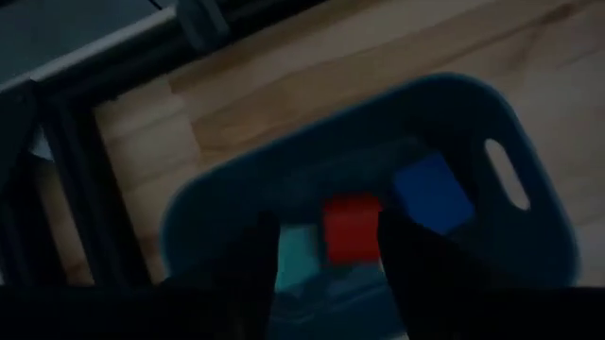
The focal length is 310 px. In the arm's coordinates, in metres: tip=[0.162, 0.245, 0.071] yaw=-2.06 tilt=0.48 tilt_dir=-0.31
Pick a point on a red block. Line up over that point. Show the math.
Red block: pixel (352, 212)
Where the gripper would land: (333, 222)
Error right in the picture ≈ 0.009 m
Error up in the picture ≈ 0.006 m
Picture right, in the arm's axes = (cos(yaw), sin(yaw)) = (cos(-2.06), sin(-2.06)) = (-0.470, -0.883)
Picture up, in the arm's axes = (-sin(yaw), cos(yaw)) = (0.883, -0.470)
Move = error right × picture right + error up × picture up = 0.009 × (-0.470, -0.883) + 0.006 × (0.883, -0.470) = (0.001, -0.011) m
New position = tip + move = (0.162, 0.245) + (0.001, -0.011) = (0.163, 0.234) m
Length of the move = √(0.001² + (-0.011)²) = 0.011 m
Lined up already (within 0.02 m)? 0.011 < 0.02, so yes
